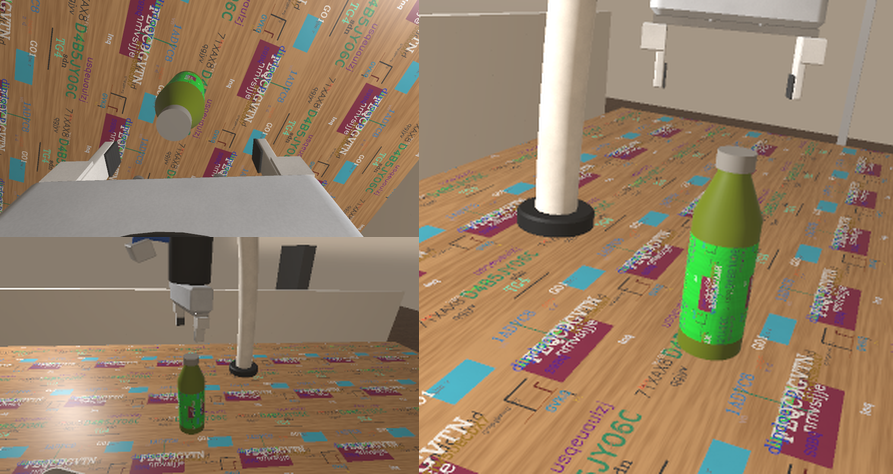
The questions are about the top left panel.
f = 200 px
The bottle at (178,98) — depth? 19.6 cm
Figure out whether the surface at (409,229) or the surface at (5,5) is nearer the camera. The surface at (5,5)
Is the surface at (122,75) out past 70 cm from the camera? Nope
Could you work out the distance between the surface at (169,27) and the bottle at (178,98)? 15.8 cm
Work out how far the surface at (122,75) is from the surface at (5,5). 17.7 cm
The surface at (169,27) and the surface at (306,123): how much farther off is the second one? 5.9 cm
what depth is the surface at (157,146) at 36.6 cm
